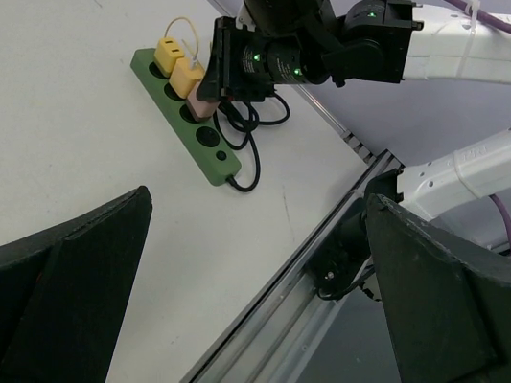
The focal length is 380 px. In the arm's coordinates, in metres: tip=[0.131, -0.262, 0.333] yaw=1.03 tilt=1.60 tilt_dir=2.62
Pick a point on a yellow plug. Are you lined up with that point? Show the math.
Yellow plug: at (169, 52)
Where the gripper would land if it went straight down: (103, 364)
Offset right in the picture ≈ -0.040 m (measured parallel to the ground, though from here the point appears right of the landing spot)
Offset up in the picture ≈ 0.383 m
Picture right, in the arm's axes = (cos(yaw), sin(yaw)) = (cos(1.03), sin(1.03)) = (0.515, 0.857)
Picture up, in the arm's axes = (-sin(yaw), cos(yaw)) = (-0.857, 0.515)
Move = offset right × picture right + offset up × picture up = -0.040 × (0.515, 0.857) + 0.383 × (-0.857, 0.515) = (-0.349, 0.163) m
Target = tip + move = (0.131, -0.262) + (-0.349, 0.163) = (-0.218, -0.099) m
Distance to move = √((-0.349)² + 0.163²) = 0.385 m
Lined up (within 0.02 m)? 0.385 ≥ 0.02, so no
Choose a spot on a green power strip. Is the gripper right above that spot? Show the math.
Green power strip: at (213, 155)
Where the gripper would land if it went straight down: (103, 364)
Offset right in the picture ≈ 0.066 m
Offset up in the picture ≈ 0.272 m
Picture right, in the arm's axes = (cos(yaw), sin(yaw)) = (cos(1.03), sin(1.03)) = (0.515, 0.857)
Picture up, in the arm's axes = (-sin(yaw), cos(yaw)) = (-0.857, 0.515)
Move = offset right × picture right + offset up × picture up = 0.066 × (0.515, 0.857) + 0.272 × (-0.857, 0.515) = (-0.199, 0.197) m
Target = tip + move = (0.131, -0.262) + (-0.199, 0.197) = (-0.068, -0.065) m
Distance to move = √((-0.199)² + 0.197²) = 0.280 m
Lined up (within 0.02 m)? 0.280 ≥ 0.02, so no
